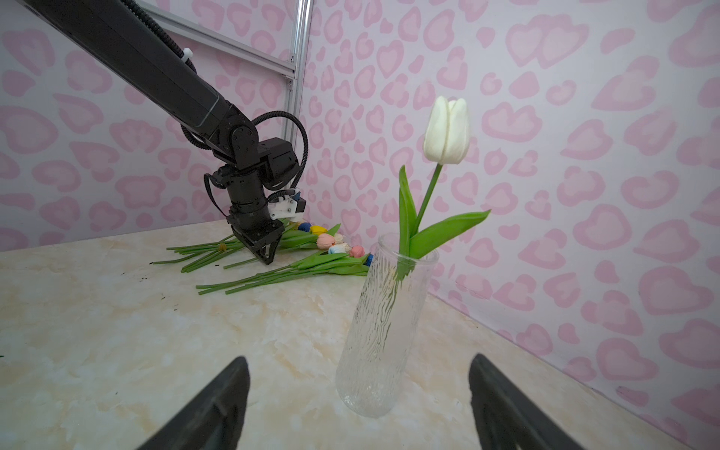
Distance the end effector must still advance to draw level with the vase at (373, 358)? In inches, please.

5.0 inches

Does the vase sit on the left-hand side of the gripper in this picture? Yes or no?

No

